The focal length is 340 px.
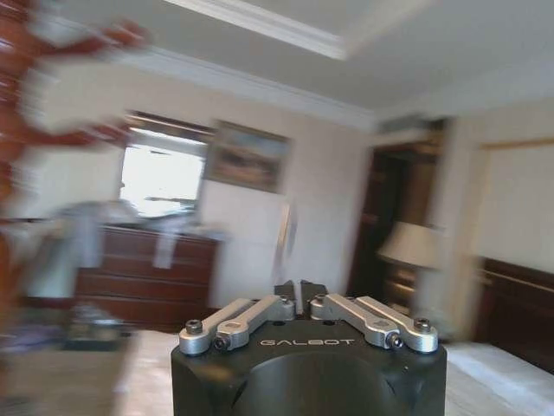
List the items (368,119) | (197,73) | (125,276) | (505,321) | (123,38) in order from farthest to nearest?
(368,119), (197,73), (125,276), (505,321), (123,38)

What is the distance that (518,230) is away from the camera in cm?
218.6

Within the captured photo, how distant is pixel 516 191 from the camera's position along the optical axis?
7.368ft

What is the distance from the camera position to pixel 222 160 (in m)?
3.431

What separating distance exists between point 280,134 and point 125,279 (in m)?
2.053

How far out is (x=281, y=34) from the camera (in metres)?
2.498

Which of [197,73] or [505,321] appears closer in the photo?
[505,321]

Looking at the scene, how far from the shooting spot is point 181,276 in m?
2.944

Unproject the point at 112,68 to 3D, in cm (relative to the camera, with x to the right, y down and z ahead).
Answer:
(-150.3, -131.5, 307.1)

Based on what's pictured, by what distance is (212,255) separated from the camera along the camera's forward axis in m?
3.027

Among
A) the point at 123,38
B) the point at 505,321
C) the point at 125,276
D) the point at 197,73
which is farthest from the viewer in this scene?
the point at 197,73

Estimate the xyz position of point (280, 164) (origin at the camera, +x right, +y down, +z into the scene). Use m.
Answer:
(0.025, -0.516, 3.622)

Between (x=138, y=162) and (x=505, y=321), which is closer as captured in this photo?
(x=505, y=321)

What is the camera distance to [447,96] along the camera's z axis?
2.897 metres

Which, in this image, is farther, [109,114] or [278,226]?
[278,226]

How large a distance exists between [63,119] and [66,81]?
32.1 cm

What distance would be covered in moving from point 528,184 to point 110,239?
304.4cm

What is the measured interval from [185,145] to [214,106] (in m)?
0.487

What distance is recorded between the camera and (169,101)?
128.02 inches

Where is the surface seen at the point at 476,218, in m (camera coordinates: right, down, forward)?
(1.446, 0.043, 2.477)

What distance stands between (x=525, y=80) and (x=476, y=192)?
31.86 inches

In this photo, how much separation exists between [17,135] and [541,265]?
2504mm

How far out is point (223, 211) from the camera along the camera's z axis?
3.451 m
